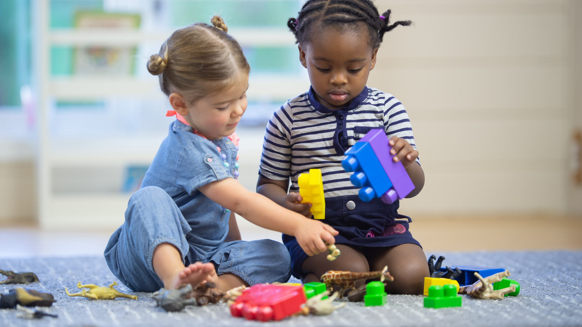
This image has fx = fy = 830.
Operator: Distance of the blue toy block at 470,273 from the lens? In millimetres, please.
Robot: 1600
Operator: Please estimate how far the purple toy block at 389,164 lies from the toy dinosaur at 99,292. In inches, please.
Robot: 22.1
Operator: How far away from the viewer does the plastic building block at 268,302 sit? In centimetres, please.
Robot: 130.2
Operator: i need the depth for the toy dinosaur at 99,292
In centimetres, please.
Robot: 147.1
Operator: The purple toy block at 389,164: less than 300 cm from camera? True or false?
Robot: True
